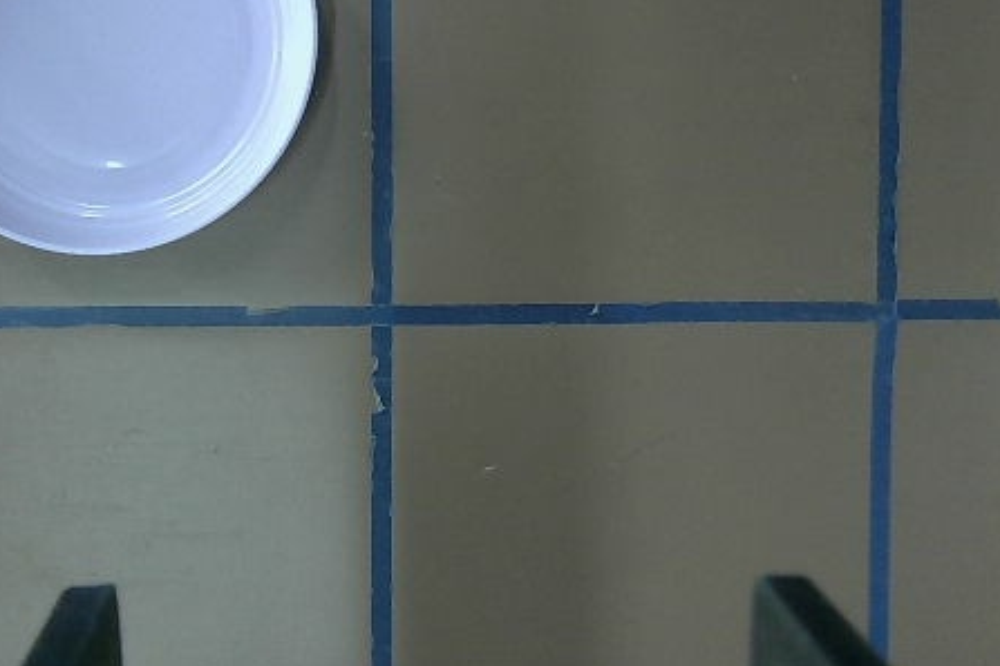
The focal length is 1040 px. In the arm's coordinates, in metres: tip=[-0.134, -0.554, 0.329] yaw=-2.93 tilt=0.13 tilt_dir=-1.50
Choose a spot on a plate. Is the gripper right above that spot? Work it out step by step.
Plate: at (97, 18)
Where the gripper would land: (369, 364)
Error right in the image ≈ -0.125 m
Error up in the image ≈ 0.168 m
Image right, in the arm's axes = (cos(yaw), sin(yaw)) = (cos(-2.93), sin(-2.93)) = (-0.978, -0.210)
Image up, in the arm's axes = (-sin(yaw), cos(yaw)) = (0.210, -0.978)
Move = error right × image right + error up × image up = -0.125 × (-0.978, -0.210) + 0.168 × (0.210, -0.978) = (0.158, -0.138) m
New position = tip + move = (-0.134, -0.554) + (0.158, -0.138) = (0.024, -0.692) m
Distance to move = √(0.158² + (-0.138)²) = 0.210 m
Lined up (within 0.02 m)? 0.210 ≥ 0.02, so no
